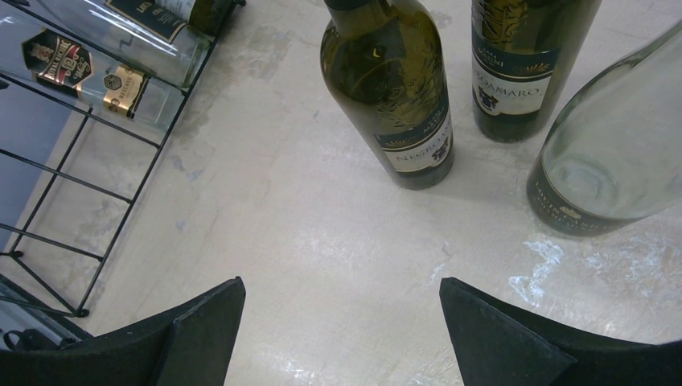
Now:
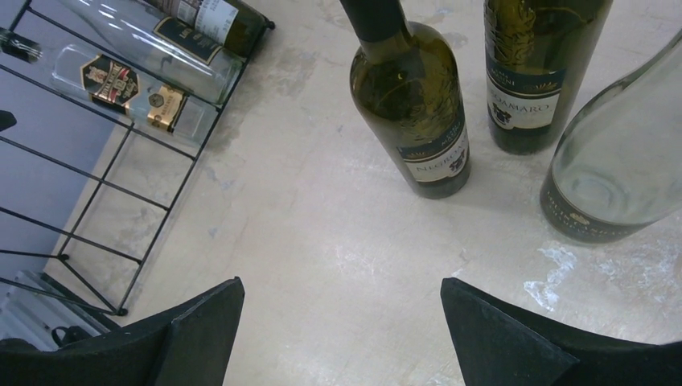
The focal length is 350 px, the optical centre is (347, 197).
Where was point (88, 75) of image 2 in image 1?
[30, 52]
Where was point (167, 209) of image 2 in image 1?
[131, 201]
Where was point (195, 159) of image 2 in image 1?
[160, 147]
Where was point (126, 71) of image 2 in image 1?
[76, 48]
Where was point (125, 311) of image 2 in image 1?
[85, 312]
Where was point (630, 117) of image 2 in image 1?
[636, 101]
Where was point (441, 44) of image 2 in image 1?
[423, 18]
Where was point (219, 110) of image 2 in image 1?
[186, 94]
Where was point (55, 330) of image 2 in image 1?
[8, 334]
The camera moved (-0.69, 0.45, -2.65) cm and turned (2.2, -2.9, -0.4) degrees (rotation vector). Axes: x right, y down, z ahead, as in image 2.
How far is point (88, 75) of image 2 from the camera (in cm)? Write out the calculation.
Match in image 1: (30, 52)
Lens distortion: small
Corrected for the turn = (30, 52) rotated by (-2.2, 2.9, 0.4) degrees = (66, 71)
Shift in x = 66 − 88 = -22 px
Pixels from centre = 66 − 347 = -281 px
Depth = (focal length × move right − pixels from centre × move ahead) ÷ shift = (350 × (-0.69) − (-281) × (-2.65)) ÷ (-22) = (-241.5 − 744.65) ÷ (-22) = -986.15 ÷ (-22) = 44.8 cm
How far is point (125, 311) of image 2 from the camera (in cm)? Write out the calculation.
Match in image 1: (85, 312)
Lens distortion: small
Corrected for the turn = (85, 312) rotated by (-2.2, 2.9, 0.4) degrees = (108, 321)
Shift in x = 108 − 125 = -17 px
Pixels from centre = 108 − 347 = -239 px
Depth = (focal length × move right − pixels from centre × move ahead) ÷ shift = (350 × (-0.69) − (-239) × (-2.65)) ÷ (-17) = (-241.5 − 633.35) ÷ (-17) = -874.85 ÷ (-17) = 51.5 cm
